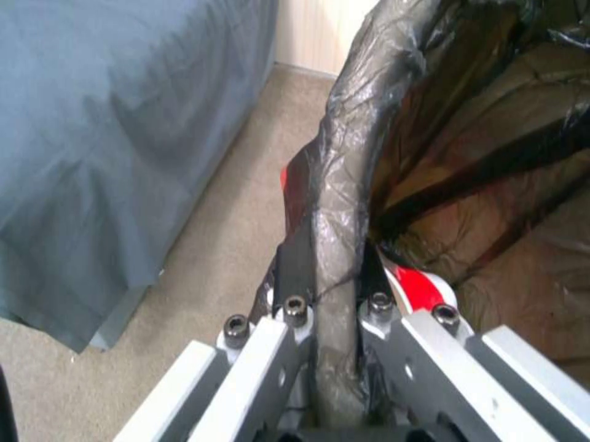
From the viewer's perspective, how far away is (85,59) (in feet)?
1.02

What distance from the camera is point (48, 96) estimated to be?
274 mm

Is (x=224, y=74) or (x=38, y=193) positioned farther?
(x=224, y=74)

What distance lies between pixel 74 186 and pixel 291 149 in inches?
20.21

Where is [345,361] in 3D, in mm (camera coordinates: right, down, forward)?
(17, 33, 98)

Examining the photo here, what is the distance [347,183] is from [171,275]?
51.0cm

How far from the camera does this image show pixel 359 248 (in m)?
0.11

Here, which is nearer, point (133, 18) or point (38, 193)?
point (38, 193)

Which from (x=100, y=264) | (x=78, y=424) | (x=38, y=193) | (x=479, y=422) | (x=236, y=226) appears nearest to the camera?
(x=479, y=422)

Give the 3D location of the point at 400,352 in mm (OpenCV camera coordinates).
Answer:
(32, 28, 89)

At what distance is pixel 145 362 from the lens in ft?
1.57

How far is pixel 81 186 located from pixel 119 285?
0.12 meters

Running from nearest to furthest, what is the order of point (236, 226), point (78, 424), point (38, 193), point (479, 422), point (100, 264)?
point (479, 422) < point (38, 193) < point (100, 264) < point (78, 424) < point (236, 226)

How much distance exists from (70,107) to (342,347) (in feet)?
1.00

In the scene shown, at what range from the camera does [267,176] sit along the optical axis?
67.9cm

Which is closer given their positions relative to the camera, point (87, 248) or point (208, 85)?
point (87, 248)

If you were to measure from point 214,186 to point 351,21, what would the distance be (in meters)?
0.51

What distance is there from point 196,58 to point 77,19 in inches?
5.45

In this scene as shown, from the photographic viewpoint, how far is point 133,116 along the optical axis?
0.32 m

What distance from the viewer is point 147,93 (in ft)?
1.10

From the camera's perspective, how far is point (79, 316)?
13.01 inches

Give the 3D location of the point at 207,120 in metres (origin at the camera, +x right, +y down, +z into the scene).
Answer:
(-0.133, -0.120, 0.459)

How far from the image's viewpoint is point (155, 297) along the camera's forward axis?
0.53 metres
